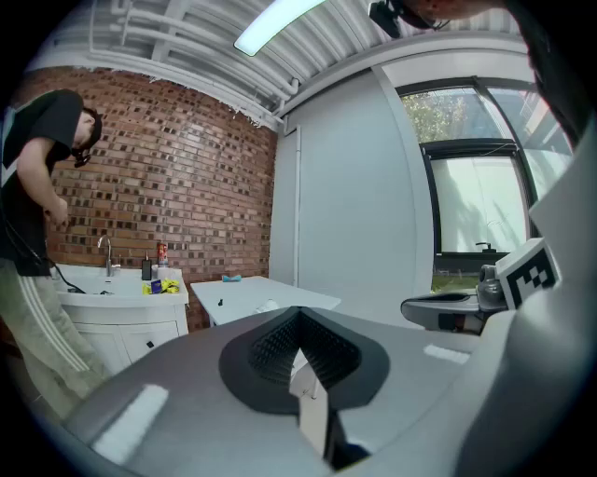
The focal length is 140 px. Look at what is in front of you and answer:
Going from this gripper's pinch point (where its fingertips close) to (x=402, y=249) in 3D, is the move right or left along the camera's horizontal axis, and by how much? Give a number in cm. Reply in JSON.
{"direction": "right", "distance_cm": 58.9}

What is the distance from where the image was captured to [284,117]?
148.1 centimetres

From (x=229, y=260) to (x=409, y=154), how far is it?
1.538 m

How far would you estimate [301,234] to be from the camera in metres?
1.201

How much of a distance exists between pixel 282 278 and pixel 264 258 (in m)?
0.283

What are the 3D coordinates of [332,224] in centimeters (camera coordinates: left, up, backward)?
(-25.8, 9.8, -100.7)

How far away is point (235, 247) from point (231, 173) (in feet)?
2.236

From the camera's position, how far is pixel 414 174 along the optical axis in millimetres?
623

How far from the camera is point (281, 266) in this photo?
1.347m

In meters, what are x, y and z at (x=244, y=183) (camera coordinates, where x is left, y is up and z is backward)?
(0.507, 0.519, -1.268)

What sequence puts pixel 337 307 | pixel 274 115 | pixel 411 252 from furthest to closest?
pixel 274 115, pixel 337 307, pixel 411 252

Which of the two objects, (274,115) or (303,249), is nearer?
(303,249)

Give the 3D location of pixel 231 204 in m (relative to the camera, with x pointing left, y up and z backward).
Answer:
(0.586, 0.296, -1.177)

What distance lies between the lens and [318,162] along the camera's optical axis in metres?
1.122

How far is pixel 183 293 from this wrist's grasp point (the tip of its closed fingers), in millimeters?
715

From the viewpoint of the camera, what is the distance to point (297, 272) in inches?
46.82

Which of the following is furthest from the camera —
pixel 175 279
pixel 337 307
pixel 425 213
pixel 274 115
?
pixel 274 115

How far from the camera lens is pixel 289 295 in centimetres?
78.5

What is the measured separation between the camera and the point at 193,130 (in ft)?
2.825

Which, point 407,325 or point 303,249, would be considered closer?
point 407,325

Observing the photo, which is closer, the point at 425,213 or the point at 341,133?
the point at 425,213

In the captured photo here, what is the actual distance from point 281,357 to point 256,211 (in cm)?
139.7

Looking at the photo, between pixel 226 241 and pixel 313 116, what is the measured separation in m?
1.507

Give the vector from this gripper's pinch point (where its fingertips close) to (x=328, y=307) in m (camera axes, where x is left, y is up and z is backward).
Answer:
(-0.144, -0.287, -0.516)

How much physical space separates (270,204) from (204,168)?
0.743 meters

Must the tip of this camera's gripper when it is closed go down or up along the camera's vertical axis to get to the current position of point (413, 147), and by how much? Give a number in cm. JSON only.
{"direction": "up", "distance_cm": 59.4}

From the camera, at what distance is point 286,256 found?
130.4cm
